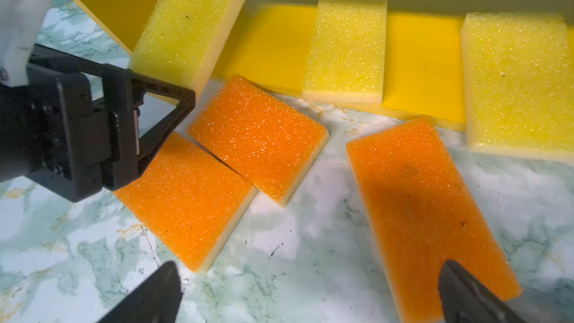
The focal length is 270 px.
Operator: Align with the shelved yellow sponge at (188, 28): left or right?
Robot: left
Operator: Align with the orange rectangular foam sponge at (426, 219): left or right?
Robot: right
Operator: Please report the distance between the lens and the orange rectangular foam sponge at (426, 219). Answer in millimeters.
Robot: approximately 180mm
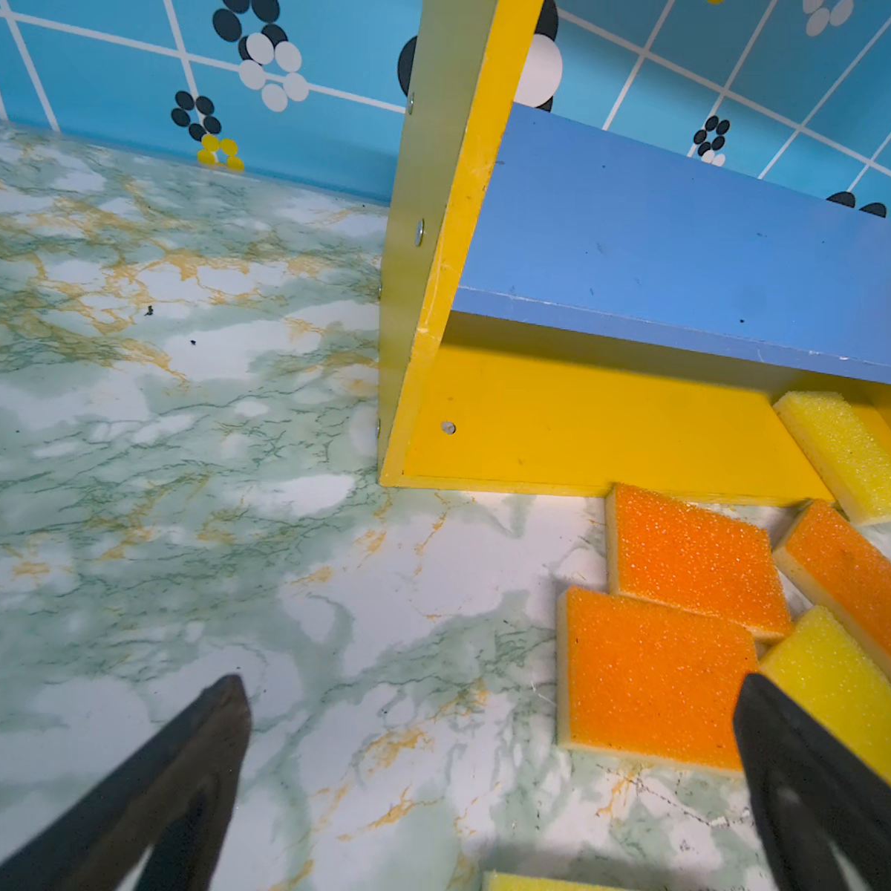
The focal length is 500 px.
Operator: Align with the pale yellow sponge at (817, 663): left or right?
Robot: right
Operator: Align with the overhanging blue board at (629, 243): left or right?
Robot: right
Operator: Please report the distance between the lens and the pale yellow sponge at (817, 663). Answer in millimeters.
Robot: approximately 297mm
